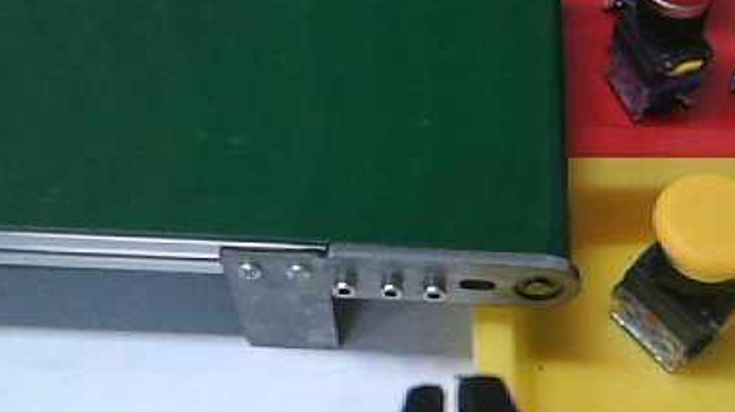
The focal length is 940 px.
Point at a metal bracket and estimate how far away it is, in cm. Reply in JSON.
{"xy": [281, 285], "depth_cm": 31.1}
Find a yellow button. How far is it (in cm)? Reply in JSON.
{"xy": [712, 220], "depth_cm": 29.4}
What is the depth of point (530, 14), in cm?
35.2
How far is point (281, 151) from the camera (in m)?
0.314
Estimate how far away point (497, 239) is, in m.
0.298
